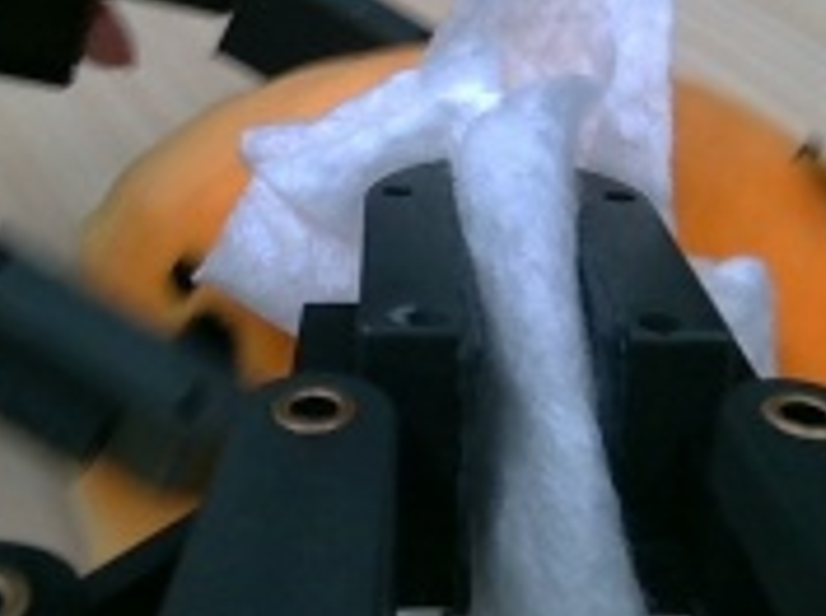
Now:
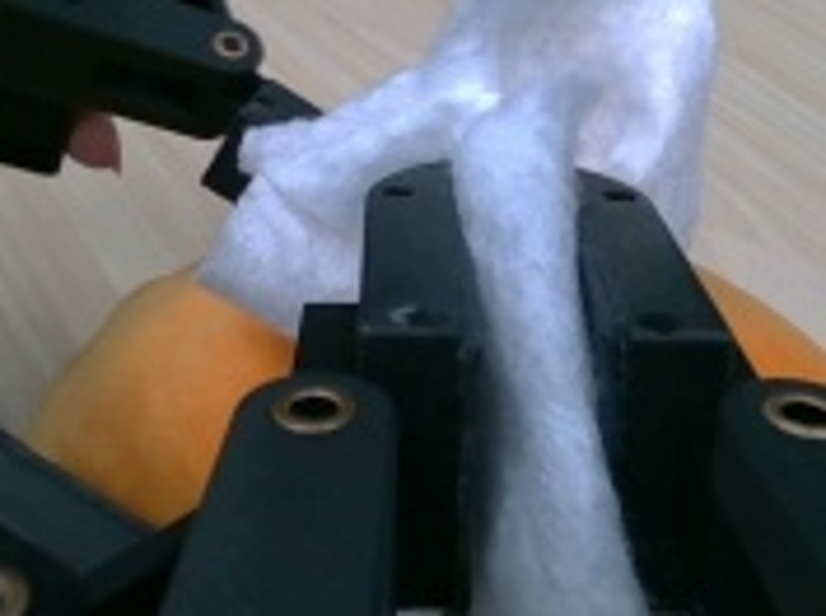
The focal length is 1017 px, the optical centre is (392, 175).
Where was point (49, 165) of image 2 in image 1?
moved
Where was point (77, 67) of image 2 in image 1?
moved
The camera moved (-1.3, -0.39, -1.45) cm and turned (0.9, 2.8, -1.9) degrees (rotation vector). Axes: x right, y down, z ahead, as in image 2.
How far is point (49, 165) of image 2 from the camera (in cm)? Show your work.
In image 1: it moved, so can't triangulate
Depth by eye ≈ 17.4 cm
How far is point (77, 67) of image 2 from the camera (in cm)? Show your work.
In image 1: it moved, so can't triangulate
Depth by eye ≈ 14.7 cm
